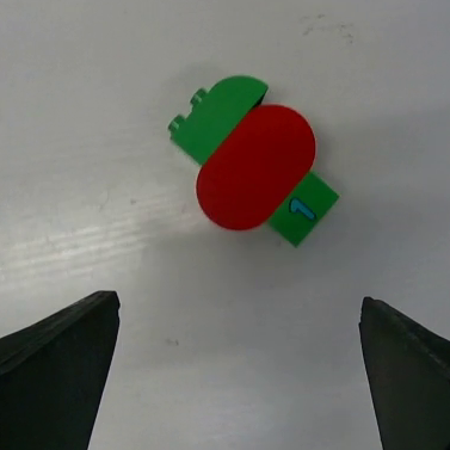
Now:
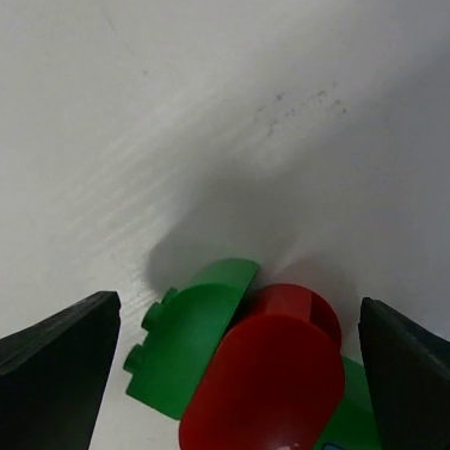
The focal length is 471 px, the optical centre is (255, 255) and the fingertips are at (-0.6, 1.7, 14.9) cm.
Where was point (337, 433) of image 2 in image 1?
[302, 191]
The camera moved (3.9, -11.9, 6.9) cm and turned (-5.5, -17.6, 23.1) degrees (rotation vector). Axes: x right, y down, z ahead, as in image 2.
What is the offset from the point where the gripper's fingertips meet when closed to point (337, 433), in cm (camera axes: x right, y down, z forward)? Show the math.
Same point in image 1: (302, 191)
Lens distortion: small
Without the rotation = (302, 191) rotated by (5.5, 17.6, -23.1) degrees = (414, 93)
Parallax in y = 93 - 433 = -340 px
Pixels from centre = 93 - 255 = -162 px
Depth = (focal length * move down - pixels from centre * move ahead) / parallax = (471 * (-11.9) - (-162) * 6.9) / (-340) = (-5604.9 - (-1117.8)) / (-340) = -4487.1 / (-340) = 13.2 cm
Right of the camera = (x - centre x) * depth / focal length = (337 - 255) * 13.2 / 471 = 2.3 cm
Down from the camera = (y - centre y) * depth / focal length = (433 - 255) * 13.2 / 471 = 5.0 cm
From the fingertips = (right, down, depth) - fingertips = (2.3, 5.0, 13.2) - (-0.6, 1.7, 14.9) = (2.9, 3.3, -1.7) cm
Between the fingers? maybe
